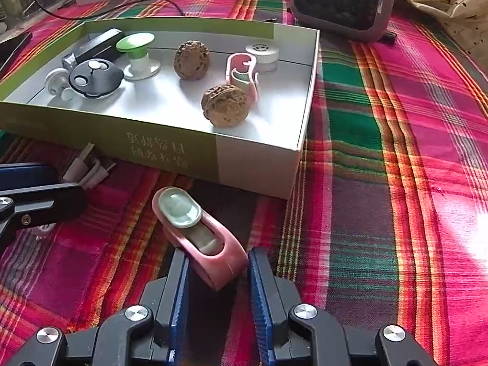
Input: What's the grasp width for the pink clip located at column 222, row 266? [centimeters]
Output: 1.8 cm
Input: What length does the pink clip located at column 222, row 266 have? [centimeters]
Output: 5.0 cm
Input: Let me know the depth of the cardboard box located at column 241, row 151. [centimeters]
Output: 13.0 cm
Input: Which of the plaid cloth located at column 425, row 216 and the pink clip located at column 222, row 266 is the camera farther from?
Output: the plaid cloth
